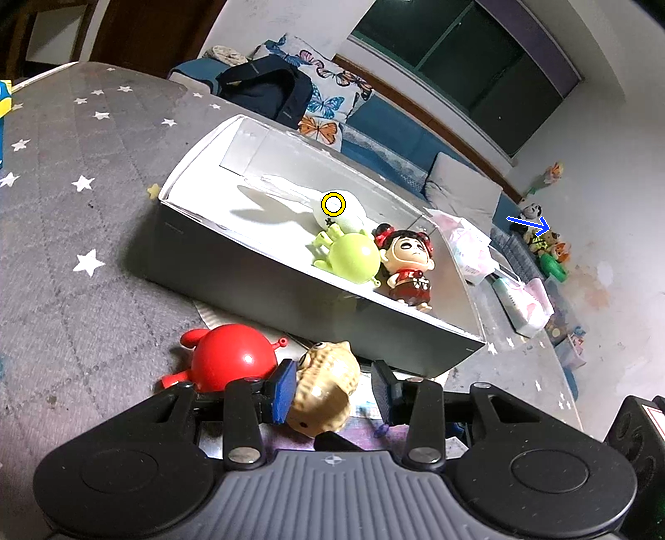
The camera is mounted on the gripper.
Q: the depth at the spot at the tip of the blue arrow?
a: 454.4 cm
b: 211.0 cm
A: b
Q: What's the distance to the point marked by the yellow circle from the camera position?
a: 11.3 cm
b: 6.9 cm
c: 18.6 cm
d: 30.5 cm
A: d
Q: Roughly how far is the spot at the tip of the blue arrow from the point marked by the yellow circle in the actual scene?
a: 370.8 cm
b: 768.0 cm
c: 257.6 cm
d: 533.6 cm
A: c
